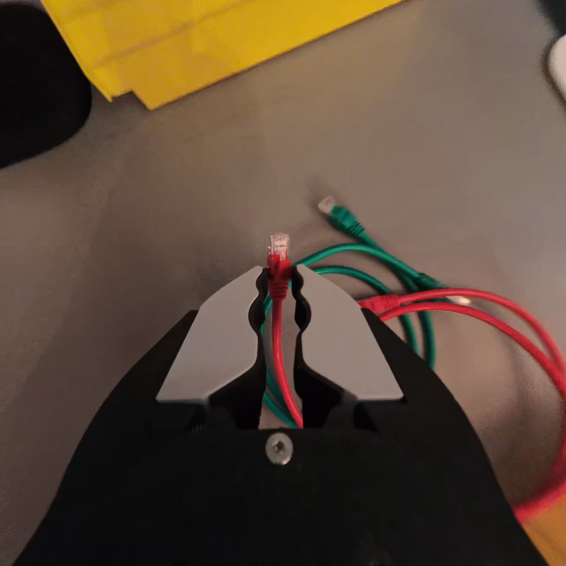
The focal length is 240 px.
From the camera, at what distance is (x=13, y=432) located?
18.4 centimetres

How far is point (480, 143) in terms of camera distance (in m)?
0.197

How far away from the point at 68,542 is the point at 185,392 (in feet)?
0.099

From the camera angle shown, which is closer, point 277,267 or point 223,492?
point 223,492

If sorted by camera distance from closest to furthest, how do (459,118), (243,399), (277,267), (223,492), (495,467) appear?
1. (223,492)
2. (243,399)
3. (277,267)
4. (495,467)
5. (459,118)

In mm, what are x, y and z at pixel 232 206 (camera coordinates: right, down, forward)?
(-42, -64, 197)

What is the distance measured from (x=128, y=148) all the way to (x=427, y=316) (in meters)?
0.280

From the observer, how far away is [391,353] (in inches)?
3.02

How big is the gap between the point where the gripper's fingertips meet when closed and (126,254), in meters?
0.138

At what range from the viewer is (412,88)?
0.203 meters

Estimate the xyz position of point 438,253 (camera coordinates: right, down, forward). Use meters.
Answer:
(0.125, -0.024, 0.191)

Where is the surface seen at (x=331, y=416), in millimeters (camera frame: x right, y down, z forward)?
(12, 33, 59)

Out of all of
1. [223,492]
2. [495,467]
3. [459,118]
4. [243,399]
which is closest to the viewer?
[223,492]

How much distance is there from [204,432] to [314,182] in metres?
0.191

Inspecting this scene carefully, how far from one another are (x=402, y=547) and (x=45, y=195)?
29.7 centimetres

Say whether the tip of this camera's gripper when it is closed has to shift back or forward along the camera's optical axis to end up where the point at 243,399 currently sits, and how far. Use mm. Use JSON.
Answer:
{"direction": "back", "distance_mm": 74}

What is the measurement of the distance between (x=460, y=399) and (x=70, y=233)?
337 mm

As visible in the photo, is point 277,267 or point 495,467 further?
point 495,467

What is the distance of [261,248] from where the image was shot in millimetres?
194

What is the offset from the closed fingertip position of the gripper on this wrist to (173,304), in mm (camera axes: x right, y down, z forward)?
(-87, 24, 46)

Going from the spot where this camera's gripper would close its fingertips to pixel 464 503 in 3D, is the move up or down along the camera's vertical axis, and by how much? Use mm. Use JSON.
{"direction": "down", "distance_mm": 46}

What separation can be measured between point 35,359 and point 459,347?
333 mm

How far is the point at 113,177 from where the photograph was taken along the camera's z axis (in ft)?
0.660

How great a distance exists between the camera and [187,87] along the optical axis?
19.7 centimetres

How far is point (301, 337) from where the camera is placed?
0.271 feet

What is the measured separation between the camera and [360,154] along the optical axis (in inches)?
7.83
